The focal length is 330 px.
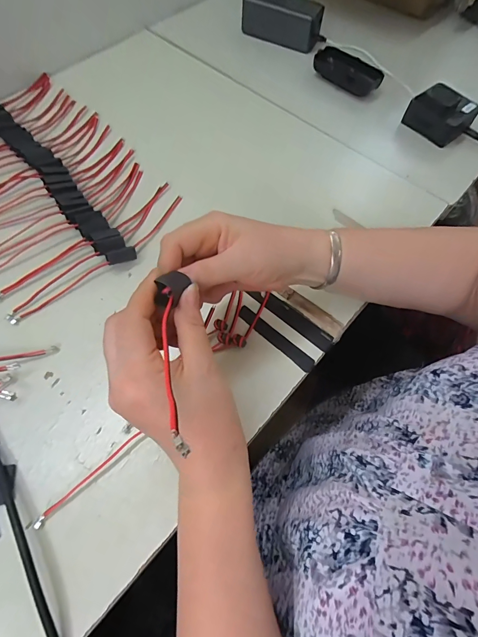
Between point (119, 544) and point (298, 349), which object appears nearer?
point (119, 544)

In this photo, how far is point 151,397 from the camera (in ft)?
0.622

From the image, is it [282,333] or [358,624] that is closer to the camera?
[358,624]

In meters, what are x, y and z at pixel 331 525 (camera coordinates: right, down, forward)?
(0.062, 0.139, 0.218)

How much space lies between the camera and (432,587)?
0.527 feet

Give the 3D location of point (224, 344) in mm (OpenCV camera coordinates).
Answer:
(-14, 27, 335)

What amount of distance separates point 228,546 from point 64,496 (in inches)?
6.11

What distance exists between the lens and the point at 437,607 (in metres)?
0.151

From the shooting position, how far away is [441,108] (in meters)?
0.459

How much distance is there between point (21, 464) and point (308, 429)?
0.363 meters

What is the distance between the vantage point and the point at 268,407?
0.319 metres

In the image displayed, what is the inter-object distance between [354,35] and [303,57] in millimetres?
233

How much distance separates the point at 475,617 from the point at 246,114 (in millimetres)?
611

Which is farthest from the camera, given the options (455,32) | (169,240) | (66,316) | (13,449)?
(455,32)

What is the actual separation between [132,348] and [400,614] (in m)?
0.195

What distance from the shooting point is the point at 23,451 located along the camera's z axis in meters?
0.297

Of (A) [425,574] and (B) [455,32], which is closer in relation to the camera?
(A) [425,574]

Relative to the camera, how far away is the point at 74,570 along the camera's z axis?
25.4 cm

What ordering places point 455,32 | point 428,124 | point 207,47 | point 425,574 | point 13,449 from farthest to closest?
point 455,32 → point 207,47 → point 428,124 → point 13,449 → point 425,574

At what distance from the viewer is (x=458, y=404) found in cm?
23.3

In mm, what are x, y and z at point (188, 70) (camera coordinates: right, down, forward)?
(-84, -413, 571)

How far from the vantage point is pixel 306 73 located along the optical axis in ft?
1.842

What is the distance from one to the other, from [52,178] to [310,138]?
35.7cm
